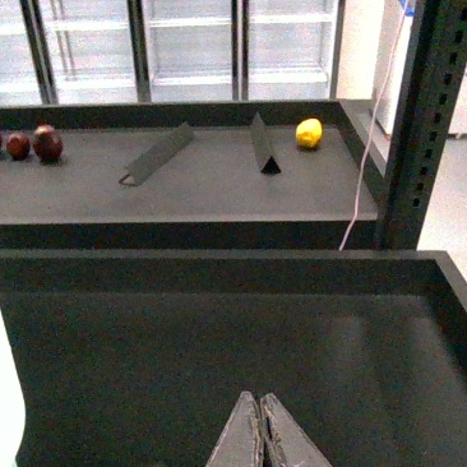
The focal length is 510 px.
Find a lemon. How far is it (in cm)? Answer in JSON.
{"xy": [310, 132], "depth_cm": 131.1}
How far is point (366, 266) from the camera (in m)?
0.798
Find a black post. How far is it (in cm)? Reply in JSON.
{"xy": [447, 17], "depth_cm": 61.4}
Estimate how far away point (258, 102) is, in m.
1.458
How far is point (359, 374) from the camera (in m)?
0.679
